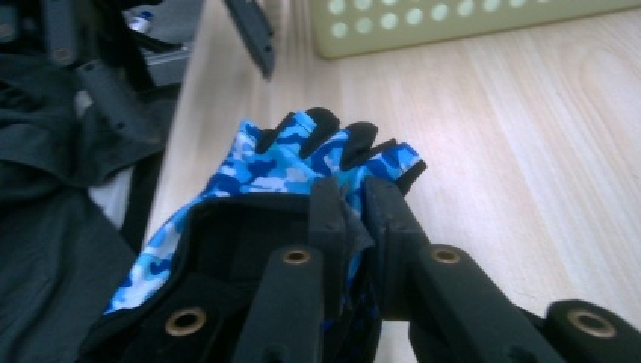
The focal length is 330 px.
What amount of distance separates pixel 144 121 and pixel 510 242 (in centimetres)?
17.7

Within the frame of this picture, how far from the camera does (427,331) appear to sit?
62 mm

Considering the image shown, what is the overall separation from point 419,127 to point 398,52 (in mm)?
65

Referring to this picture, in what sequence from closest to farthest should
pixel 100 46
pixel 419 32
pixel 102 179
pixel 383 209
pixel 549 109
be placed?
pixel 383 209, pixel 100 46, pixel 549 109, pixel 419 32, pixel 102 179

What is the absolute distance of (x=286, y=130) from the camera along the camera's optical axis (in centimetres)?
13.4

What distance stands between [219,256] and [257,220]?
0.050 ft

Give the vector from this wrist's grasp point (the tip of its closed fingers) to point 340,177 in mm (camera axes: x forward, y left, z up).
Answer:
(2, 2, 8)

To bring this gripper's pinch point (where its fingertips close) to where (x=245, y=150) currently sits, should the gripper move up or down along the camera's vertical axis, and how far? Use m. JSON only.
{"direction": "up", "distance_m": 0.020}

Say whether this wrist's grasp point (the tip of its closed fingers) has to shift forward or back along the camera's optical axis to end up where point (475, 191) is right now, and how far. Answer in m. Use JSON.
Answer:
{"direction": "forward", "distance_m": 0.044}

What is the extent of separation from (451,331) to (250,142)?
11.3cm

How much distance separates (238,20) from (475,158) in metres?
0.13

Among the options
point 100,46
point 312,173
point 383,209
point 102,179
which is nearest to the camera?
point 383,209

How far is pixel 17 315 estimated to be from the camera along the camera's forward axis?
230mm

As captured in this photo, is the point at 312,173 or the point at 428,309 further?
the point at 312,173

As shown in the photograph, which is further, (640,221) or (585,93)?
(585,93)

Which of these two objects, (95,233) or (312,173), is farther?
(95,233)

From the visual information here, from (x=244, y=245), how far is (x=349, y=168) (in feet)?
0.15

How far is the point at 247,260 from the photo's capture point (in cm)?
9.6

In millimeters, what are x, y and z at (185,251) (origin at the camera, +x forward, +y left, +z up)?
(91, 37, -20)

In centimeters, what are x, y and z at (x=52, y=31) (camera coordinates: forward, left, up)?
(14.1, 11.5, 6.5)

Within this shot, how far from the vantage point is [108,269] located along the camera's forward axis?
0.805ft

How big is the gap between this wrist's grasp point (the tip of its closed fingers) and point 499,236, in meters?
0.08

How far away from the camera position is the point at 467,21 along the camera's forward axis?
0.20 meters

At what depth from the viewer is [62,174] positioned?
270 mm

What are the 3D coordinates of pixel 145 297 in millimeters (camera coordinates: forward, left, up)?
(84, 45, -30)

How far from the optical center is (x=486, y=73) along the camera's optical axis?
195mm

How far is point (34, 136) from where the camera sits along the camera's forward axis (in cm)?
27.0
